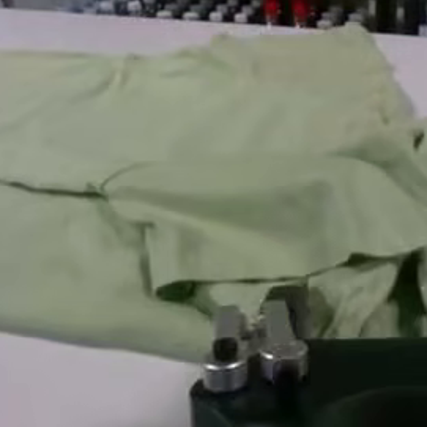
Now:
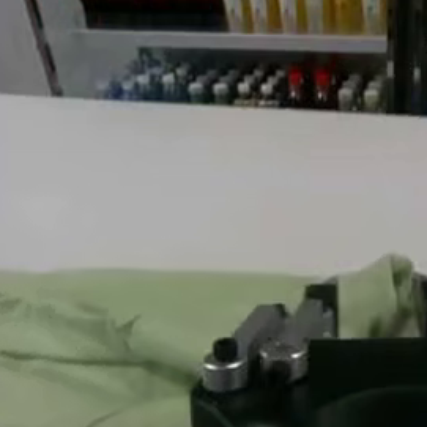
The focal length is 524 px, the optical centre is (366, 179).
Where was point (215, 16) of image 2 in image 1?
out of view
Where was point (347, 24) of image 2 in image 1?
out of view
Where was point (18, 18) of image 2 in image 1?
out of view
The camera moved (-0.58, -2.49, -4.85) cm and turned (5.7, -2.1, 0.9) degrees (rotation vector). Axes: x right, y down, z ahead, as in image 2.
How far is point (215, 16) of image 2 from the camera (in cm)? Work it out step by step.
In image 1: out of view, so can't triangulate
Depth ~ 139.5 cm
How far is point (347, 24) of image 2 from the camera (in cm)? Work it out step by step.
In image 1: out of view, so can't triangulate
Depth ~ 133.3 cm
